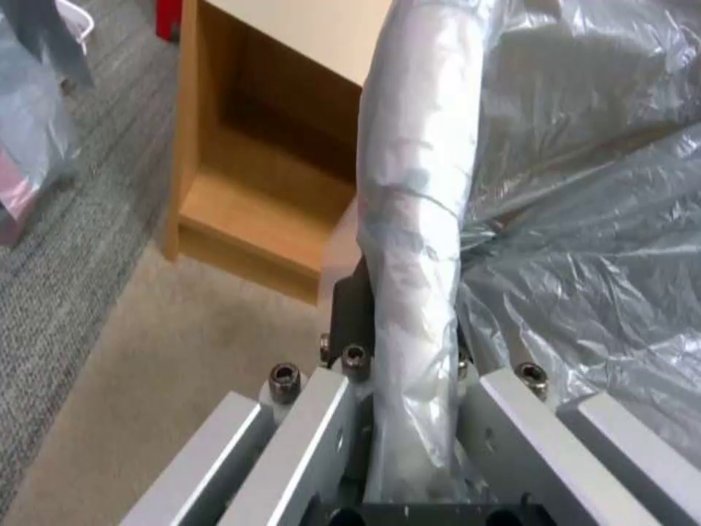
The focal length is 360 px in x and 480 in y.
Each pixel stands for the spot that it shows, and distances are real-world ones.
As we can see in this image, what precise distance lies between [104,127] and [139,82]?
0.133 metres

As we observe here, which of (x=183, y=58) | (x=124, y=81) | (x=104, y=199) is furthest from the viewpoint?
(x=124, y=81)

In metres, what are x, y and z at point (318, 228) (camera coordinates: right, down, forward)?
(-0.050, -0.041, 0.553)

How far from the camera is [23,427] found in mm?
335

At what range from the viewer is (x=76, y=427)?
352 millimetres

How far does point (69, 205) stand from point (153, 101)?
24.7 centimetres

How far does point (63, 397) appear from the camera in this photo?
1.183ft

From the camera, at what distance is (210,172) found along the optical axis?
518 millimetres

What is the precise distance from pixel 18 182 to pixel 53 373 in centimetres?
15.7

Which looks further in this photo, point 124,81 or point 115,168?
point 124,81

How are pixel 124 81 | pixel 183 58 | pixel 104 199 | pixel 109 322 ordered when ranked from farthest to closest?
pixel 124 81
pixel 104 199
pixel 109 322
pixel 183 58

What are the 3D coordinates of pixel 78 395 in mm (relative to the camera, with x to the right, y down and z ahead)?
(-282, 102, 367)

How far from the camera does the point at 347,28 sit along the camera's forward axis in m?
0.338

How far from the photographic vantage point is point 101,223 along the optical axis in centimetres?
48.0

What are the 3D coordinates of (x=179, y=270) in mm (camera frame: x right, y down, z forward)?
(-235, 7, 490)

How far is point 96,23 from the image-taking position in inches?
27.87

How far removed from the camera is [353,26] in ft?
1.107

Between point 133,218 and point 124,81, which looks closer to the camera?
point 133,218

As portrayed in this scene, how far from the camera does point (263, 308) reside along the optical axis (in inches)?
20.25

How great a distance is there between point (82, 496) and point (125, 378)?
0.307 feet

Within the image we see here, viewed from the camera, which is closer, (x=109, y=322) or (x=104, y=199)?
(x=109, y=322)

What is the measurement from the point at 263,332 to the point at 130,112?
1.297ft

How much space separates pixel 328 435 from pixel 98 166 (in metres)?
0.599
